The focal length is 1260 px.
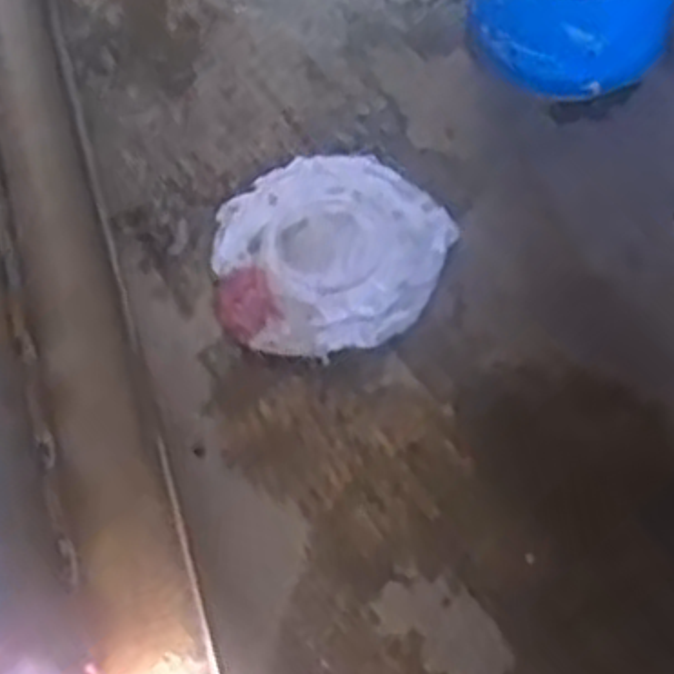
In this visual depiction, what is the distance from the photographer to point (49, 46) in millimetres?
1027

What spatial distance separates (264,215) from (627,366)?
281 mm

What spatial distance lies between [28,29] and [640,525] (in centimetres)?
62.6

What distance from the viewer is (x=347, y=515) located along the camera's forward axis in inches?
33.65

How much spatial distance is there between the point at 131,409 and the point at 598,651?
34.3 centimetres

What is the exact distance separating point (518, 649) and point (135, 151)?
0.489 metres

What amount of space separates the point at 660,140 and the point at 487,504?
1.037ft

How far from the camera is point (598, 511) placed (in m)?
0.832

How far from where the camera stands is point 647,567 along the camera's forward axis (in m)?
0.810

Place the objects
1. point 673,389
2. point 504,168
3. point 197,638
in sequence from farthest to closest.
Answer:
point 504,168 → point 673,389 → point 197,638

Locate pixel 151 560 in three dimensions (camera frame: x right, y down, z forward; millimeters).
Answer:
(-119, 143, 812)

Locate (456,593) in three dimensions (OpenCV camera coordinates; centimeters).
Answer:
(7.6, 16.3, 81.7)

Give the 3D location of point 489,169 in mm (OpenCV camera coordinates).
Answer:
(116, -128, 957)

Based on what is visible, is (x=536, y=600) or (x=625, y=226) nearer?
(x=536, y=600)

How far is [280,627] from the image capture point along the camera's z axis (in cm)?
79.6

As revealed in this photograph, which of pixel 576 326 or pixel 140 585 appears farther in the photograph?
pixel 576 326

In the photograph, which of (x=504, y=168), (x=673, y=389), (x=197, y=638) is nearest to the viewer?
(x=197, y=638)

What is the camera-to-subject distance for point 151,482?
2.758ft

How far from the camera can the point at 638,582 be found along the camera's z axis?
0.807m

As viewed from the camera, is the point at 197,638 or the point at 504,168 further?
the point at 504,168

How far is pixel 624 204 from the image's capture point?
36.58 inches

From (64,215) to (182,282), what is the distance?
107 millimetres

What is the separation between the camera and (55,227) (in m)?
0.946
